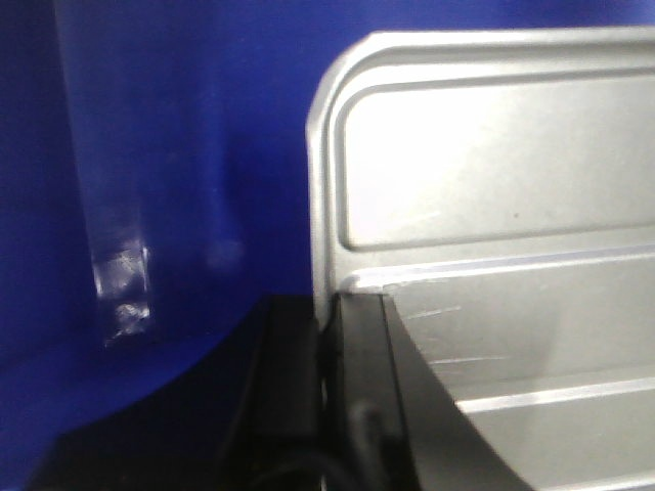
(1) Is the spot at pixel (285, 346) less than 6cm away from where the picture was taken? (Y/N)
Solution: N.
(2) Work out how far the spot at pixel (620, 307) is from the camera's viewpoint.
Solution: Roughly 14.1cm.
(3) Depth of the spot at pixel (321, 475) from the viewer?
Solution: Roughly 7.4cm.
(4) What depth would a depth sensor at the camera report for the spot at pixel (125, 422)?
Solution: Roughly 6.3cm.
(5) Is the gap between the camera and the spot at pixel (500, 150) smaller than 20cm? (Y/N)
Solution: Y.
(6) Distance of the spot at pixel (305, 433) from the lens?
Solution: Roughly 7.5cm.
(7) Estimate the camera's range to the spot at pixel (542, 124).
Solution: Roughly 12.6cm.
